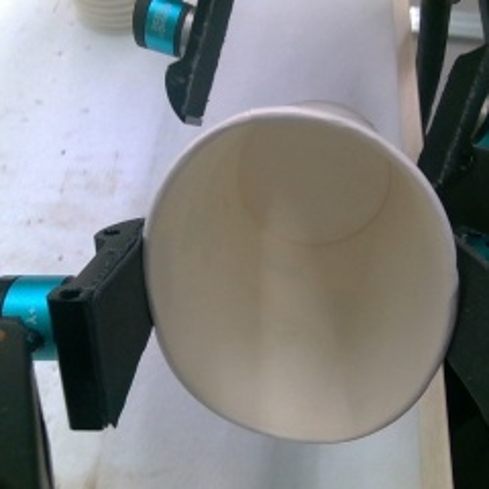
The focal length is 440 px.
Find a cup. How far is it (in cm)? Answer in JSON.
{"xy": [296, 276], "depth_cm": 14.8}
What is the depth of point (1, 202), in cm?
25.1
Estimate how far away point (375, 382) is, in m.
0.100
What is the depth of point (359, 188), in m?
0.140
